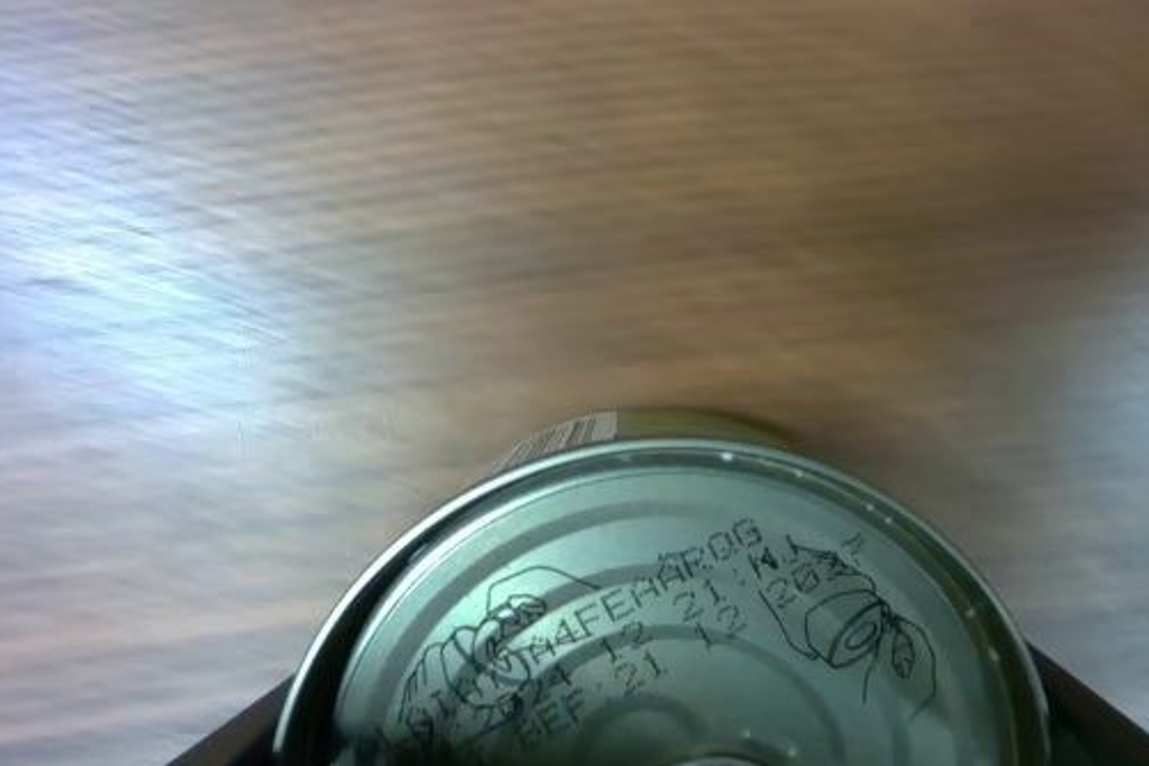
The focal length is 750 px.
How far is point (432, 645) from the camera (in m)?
0.07
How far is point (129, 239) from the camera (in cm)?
9.5
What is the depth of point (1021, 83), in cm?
9.8
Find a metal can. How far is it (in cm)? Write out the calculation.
Pixel: (673, 638)
Edge pixels: (331, 618), (1007, 618)
Apparent size = 1007 - 331 = 676 px
True size ≈ 6.7 cm
Distance from the camera = focal length · true size / apparent size = 750 · 6.7 / 676 = 7.4 cm
